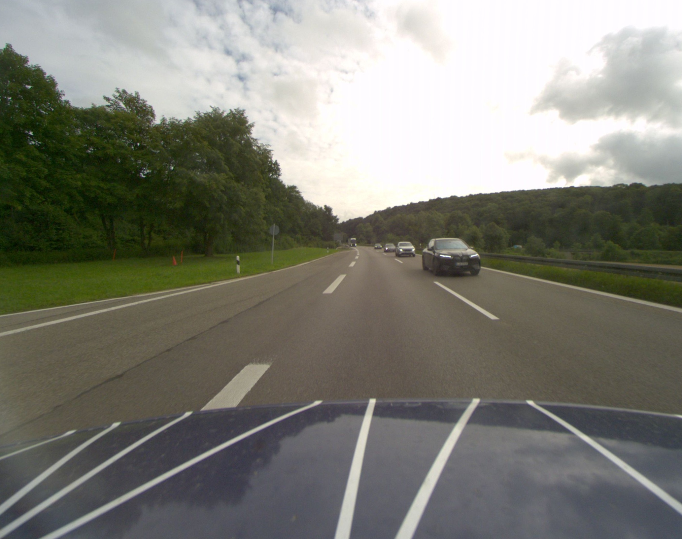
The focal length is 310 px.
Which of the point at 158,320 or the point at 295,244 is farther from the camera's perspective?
the point at 295,244

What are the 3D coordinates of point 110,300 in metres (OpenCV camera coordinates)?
(-7.16, 0.93, 10.62)

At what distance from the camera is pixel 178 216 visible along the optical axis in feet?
115

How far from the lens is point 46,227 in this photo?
1638 inches

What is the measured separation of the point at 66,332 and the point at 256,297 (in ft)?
14.4

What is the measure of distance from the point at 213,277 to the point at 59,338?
9761 mm

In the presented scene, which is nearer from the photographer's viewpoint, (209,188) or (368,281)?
(368,281)

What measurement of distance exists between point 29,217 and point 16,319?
4504 centimetres

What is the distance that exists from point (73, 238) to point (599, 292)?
2228 inches

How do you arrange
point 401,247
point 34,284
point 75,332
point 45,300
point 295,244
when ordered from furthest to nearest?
point 295,244, point 401,247, point 34,284, point 45,300, point 75,332

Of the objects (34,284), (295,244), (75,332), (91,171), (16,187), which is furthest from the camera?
(295,244)

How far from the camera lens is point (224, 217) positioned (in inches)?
1074

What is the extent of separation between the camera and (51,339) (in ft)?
21.4

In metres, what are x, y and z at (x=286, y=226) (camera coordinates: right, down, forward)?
(-10.13, -8.49, 60.43)

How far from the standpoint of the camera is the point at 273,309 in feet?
27.5

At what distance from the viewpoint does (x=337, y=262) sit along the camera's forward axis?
27783mm

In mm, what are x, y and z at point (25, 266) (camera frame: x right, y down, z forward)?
(-21882, -317, 24134)

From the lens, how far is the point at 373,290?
10.7 m

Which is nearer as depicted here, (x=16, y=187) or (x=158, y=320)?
(x=158, y=320)

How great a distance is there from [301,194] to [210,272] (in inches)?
1724

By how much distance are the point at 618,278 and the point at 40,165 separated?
1214 inches

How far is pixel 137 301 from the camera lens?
10.5 meters

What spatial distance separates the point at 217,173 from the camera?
2822cm
